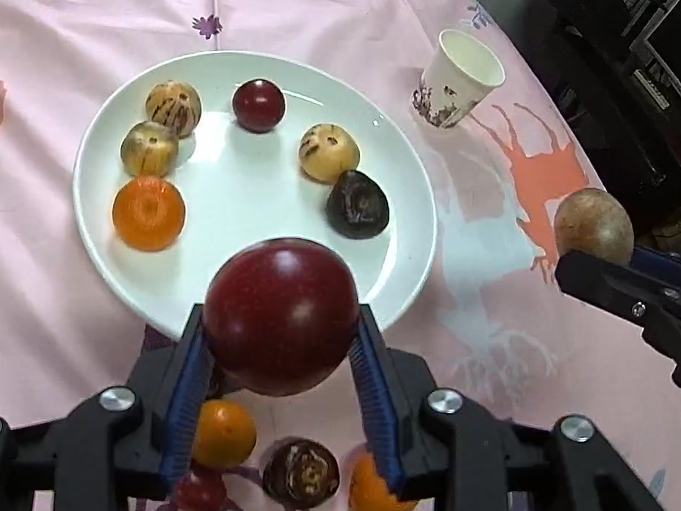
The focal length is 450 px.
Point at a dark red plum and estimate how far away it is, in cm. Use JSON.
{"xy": [283, 313], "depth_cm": 9.6}
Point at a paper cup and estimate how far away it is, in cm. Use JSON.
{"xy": [460, 80], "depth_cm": 36.4}
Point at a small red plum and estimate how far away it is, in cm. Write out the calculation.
Pixel: (258, 104)
Edges: (251, 80), (267, 132)
Span in pixels = √((267 − 251)² + (132 − 80)²) = 54 px
Actual span ≈ 4.3 cm
Depth = focal length × actual span / span in pixels = 450 × 4.3 / 54 = 35.8 cm
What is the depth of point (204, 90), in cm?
36.2
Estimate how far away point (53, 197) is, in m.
0.290
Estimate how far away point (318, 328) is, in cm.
9.7
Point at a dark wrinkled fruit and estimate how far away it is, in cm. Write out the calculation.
Pixel: (356, 203)
Edges: (331, 189), (386, 228)
Span in pixels = √((386 − 331)² + (228 − 189)²) = 67 px
Actual span ≈ 4.9 cm
Depth = focal length × actual span / span in pixels = 450 × 4.9 / 67 = 32.9 cm
